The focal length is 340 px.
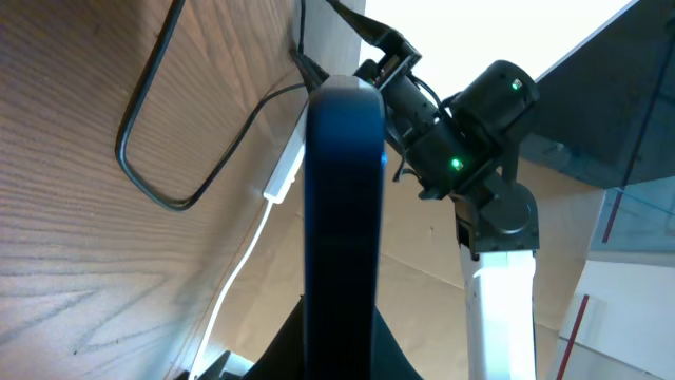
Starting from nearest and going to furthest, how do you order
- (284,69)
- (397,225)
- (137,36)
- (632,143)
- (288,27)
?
(137,36) → (288,27) → (284,69) → (397,225) → (632,143)

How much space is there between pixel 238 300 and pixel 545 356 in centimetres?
79.7

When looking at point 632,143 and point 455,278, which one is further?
point 632,143

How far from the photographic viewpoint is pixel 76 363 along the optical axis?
0.257 meters

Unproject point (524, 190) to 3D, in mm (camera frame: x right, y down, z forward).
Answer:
(159, 0, 294)

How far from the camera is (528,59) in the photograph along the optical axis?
0.635 metres

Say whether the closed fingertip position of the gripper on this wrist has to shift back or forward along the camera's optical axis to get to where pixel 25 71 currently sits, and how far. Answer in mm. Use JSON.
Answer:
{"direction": "forward", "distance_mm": 39}

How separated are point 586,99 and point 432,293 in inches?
84.15

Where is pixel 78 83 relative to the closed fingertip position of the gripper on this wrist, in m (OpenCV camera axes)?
(-0.120, -0.083, 0.062)

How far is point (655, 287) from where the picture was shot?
2265mm

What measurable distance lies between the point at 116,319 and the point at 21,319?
0.105 meters

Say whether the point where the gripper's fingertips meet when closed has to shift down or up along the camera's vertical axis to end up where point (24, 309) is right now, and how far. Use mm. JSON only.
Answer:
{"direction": "down", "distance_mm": 32}

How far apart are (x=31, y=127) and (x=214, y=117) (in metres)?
0.156

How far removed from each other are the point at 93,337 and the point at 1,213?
6.24 inches

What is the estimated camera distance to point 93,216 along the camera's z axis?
0.206 meters

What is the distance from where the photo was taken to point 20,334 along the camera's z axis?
192 mm

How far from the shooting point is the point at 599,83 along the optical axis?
217.9 centimetres

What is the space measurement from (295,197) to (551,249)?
2.323 feet

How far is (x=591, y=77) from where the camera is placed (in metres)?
2.157

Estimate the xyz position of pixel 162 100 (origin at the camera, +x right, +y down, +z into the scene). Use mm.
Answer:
(-115, -58, 220)

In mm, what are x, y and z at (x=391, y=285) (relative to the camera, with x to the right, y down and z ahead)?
(143, 263, 949)

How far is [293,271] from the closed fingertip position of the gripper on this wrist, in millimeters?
901

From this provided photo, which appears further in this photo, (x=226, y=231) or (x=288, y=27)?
(x=226, y=231)

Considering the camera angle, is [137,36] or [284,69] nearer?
[137,36]

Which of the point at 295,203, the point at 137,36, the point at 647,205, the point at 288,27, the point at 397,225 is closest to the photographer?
the point at 137,36

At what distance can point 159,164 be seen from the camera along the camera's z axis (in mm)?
247

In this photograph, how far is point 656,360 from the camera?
7.603 ft
